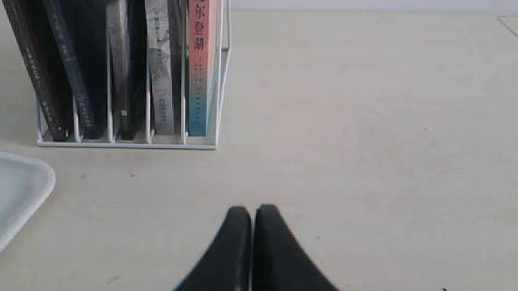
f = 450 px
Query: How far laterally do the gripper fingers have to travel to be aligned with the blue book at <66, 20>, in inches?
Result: 5.7 in left.
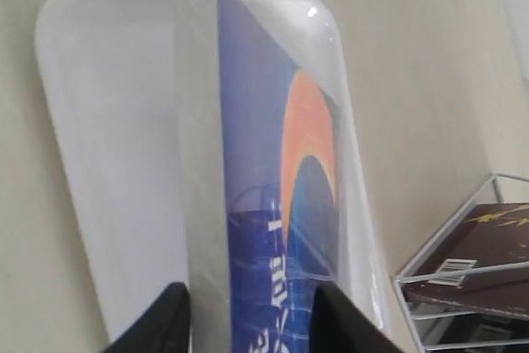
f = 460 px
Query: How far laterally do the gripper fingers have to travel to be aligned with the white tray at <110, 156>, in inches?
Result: 2.7 in left.
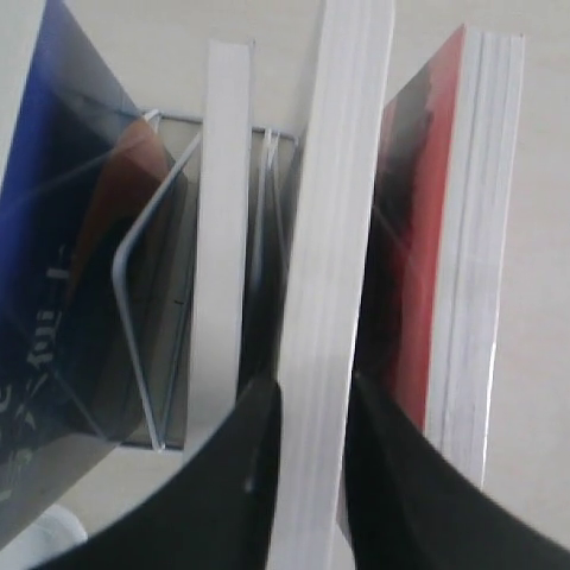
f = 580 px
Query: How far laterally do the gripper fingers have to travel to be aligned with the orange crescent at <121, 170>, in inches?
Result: 2.8 in left.
